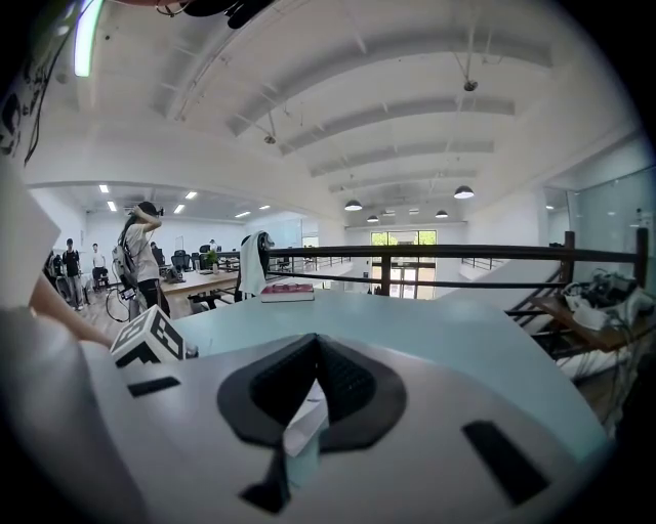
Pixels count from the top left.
Prompt: How far from the camera would you say the red book at pixel (287, 291) is?
Response: 0.82 meters

Prompt: How far from the camera would you say pixel (406, 167) is?
Response: 4.66 meters

Prompt: How far from the camera would you say pixel (245, 144) is?
Response: 3.04 meters

